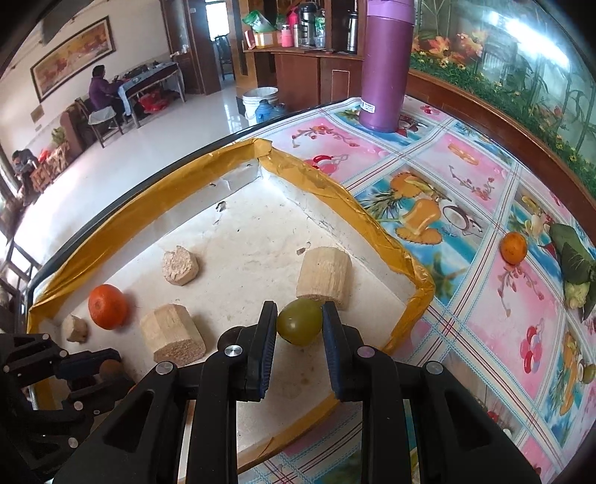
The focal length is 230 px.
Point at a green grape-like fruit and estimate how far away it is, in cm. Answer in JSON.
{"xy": [300, 327], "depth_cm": 11.2}
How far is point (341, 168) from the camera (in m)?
0.229
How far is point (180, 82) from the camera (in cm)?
248.6
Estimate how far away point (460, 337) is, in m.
0.124
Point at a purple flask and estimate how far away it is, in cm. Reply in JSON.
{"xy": [387, 63], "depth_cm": 20.2}
